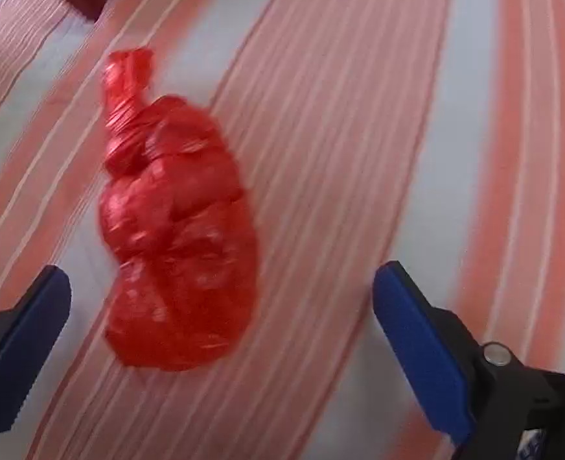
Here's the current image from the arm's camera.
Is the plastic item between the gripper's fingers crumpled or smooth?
It is crumpled.

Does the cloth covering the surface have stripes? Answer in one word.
Yes

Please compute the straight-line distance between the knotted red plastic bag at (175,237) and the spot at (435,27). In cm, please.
15.1cm

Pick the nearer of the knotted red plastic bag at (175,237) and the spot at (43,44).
the knotted red plastic bag at (175,237)

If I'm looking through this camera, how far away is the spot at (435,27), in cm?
16.1cm

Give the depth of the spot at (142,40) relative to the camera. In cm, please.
16.6cm

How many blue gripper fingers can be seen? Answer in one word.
Two

